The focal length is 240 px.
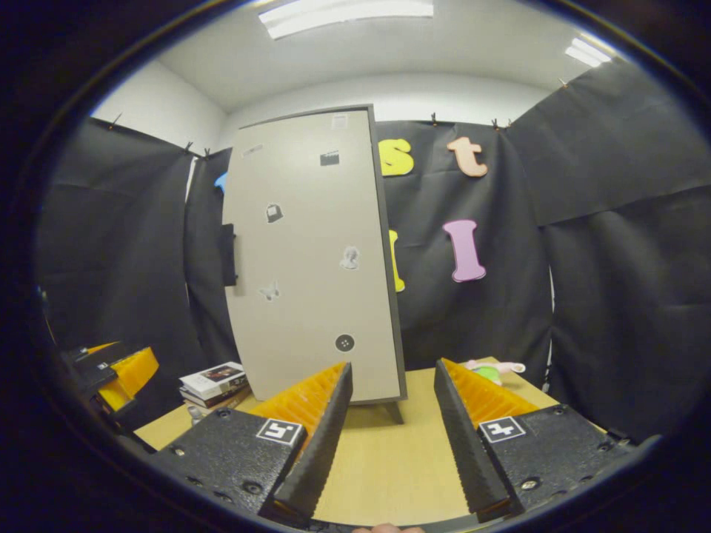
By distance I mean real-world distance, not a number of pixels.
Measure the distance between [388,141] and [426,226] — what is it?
0.599m

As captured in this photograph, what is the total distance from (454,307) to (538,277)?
48.7 cm

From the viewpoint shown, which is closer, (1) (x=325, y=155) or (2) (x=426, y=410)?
(1) (x=325, y=155)

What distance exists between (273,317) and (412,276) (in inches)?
28.08

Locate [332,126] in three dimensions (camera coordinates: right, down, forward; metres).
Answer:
(-0.075, -0.419, 0.533)

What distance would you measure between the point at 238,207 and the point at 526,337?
1.396 m

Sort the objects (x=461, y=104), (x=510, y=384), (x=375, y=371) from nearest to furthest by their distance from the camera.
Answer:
(x=375, y=371)
(x=510, y=384)
(x=461, y=104)

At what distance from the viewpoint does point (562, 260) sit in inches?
31.77

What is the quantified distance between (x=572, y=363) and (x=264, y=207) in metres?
1.479

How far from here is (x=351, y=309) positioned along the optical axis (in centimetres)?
50.5

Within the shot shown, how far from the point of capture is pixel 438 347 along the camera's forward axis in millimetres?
1037

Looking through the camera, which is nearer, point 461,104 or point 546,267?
point 546,267

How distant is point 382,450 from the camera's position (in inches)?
17.44

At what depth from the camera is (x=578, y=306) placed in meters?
0.718

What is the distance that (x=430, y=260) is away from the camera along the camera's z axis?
1056 millimetres

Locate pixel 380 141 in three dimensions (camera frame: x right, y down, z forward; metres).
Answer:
(0.113, -0.781, 1.145)

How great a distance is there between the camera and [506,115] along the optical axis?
3.356 feet

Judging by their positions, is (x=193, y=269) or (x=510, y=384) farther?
(x=193, y=269)

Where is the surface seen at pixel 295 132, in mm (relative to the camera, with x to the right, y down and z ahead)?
(-174, -408, 536)

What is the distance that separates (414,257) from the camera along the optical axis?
1.073 m

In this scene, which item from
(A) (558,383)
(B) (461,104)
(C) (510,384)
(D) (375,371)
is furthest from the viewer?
(B) (461,104)

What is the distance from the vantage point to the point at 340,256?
0.509 m

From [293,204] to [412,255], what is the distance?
69.6cm
